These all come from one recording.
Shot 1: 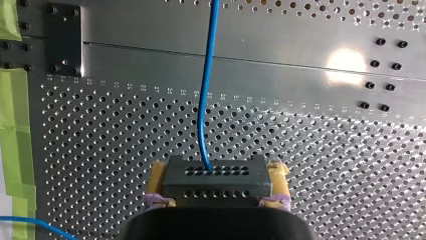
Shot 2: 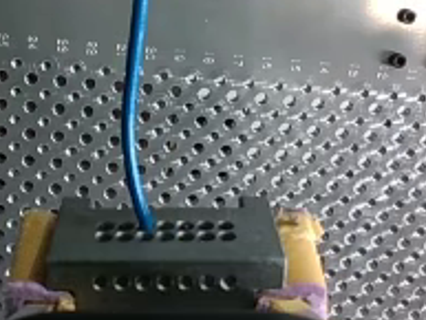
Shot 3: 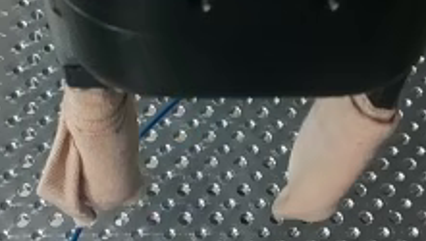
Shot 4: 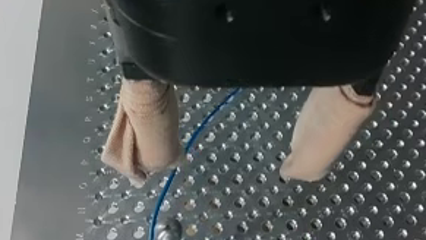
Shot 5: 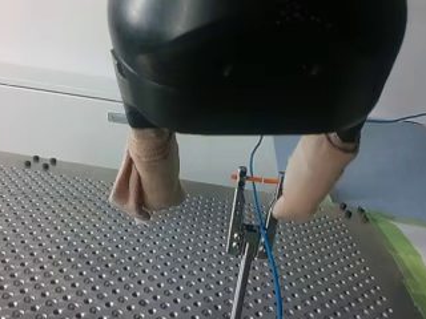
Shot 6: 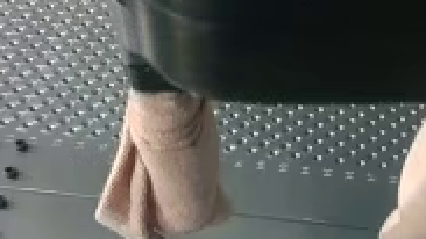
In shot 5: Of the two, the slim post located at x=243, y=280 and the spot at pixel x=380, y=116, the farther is the spot at pixel x=380, y=116.
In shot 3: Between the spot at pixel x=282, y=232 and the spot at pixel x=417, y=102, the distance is 152 mm.
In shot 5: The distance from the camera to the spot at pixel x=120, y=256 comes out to 449 mm.
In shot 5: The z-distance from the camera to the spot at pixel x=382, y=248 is 560 mm.
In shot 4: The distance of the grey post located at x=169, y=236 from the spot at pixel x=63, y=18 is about 312 mm.
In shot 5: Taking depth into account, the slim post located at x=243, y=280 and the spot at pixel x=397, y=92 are 1165 mm apart.
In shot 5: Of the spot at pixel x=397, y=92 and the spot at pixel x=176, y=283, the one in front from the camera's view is the spot at pixel x=176, y=283.
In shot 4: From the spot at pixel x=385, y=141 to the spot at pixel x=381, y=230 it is 83 mm.
